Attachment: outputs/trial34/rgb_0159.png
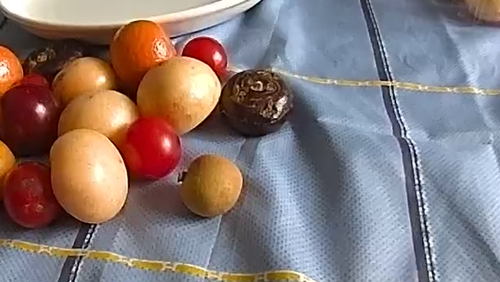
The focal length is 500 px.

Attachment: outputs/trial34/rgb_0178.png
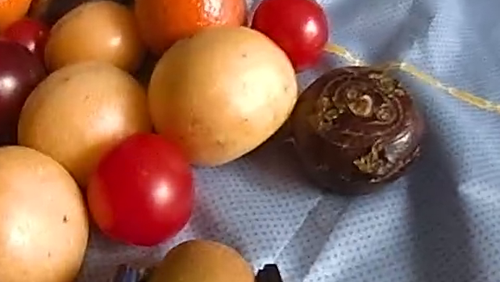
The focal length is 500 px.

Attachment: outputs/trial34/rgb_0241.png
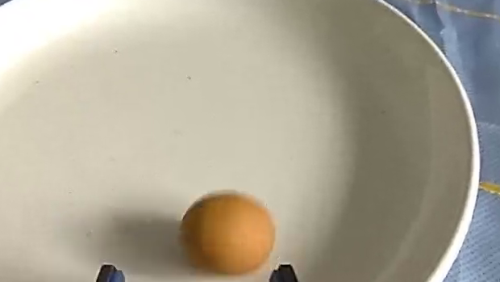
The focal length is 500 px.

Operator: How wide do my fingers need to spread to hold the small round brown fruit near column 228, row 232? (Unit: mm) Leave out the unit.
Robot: 31
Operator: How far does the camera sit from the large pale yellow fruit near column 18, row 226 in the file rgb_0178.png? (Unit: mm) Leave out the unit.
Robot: 119
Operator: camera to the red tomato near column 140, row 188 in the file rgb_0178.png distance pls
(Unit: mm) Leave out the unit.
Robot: 133
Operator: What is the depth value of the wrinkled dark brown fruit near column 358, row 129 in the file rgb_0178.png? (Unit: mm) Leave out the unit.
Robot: 139
